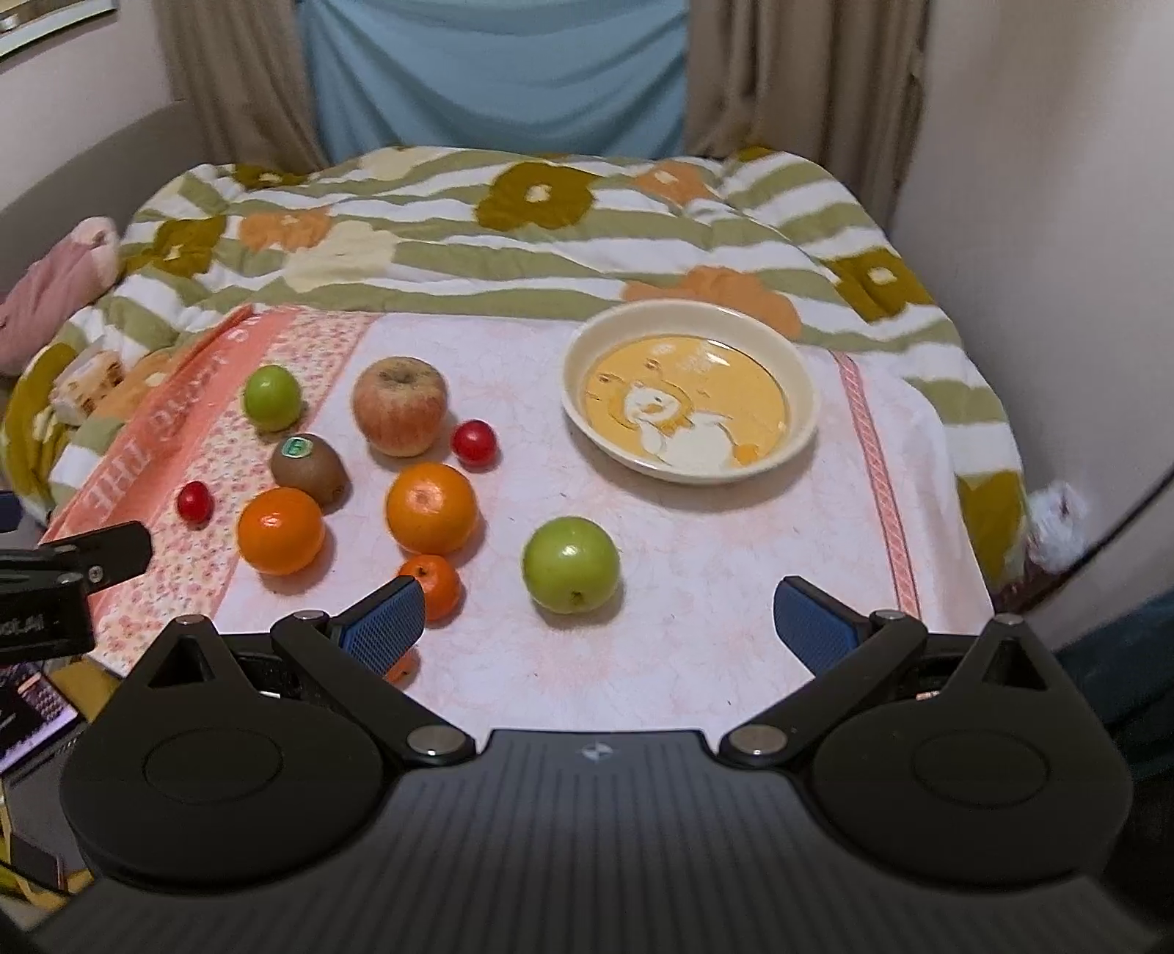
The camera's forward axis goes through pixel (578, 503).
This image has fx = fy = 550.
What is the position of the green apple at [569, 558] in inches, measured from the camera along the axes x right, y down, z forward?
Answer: (-0.5, 2.2, 11.3)
